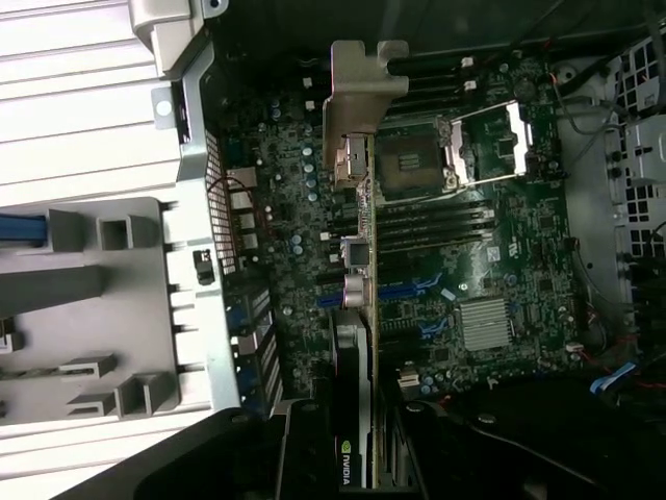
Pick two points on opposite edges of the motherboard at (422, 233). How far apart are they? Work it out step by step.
Physical size ≈ 29.3 cm
Opposite edges: (253, 259), (566, 212)
Size in the image = sqrt((566 - 253)^2 + (259 - 212)^2) = 317 px
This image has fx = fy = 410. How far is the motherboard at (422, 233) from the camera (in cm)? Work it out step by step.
Depth = focal length * physical size / size in the image = 410 * 29.3 / 317 = 37.9 cm
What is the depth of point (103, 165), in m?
0.391
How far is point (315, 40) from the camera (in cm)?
32.2
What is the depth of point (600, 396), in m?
0.291
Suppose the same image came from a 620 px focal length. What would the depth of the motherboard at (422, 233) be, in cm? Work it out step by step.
Depth = focal length * physical size / size in the image = 620 * 29.3 / 317 = 57.3 cm
